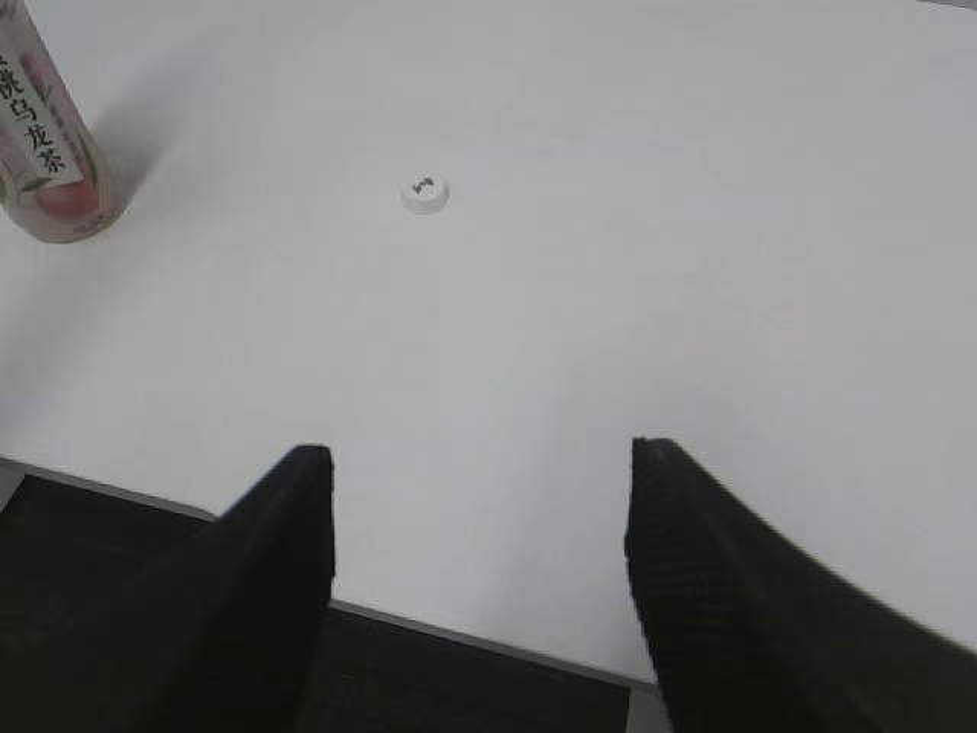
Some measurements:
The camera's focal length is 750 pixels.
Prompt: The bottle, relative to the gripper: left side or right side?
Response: left

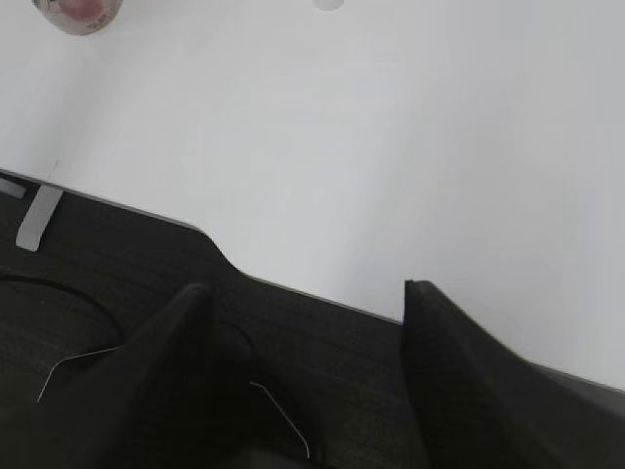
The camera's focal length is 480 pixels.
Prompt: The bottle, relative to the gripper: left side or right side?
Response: left

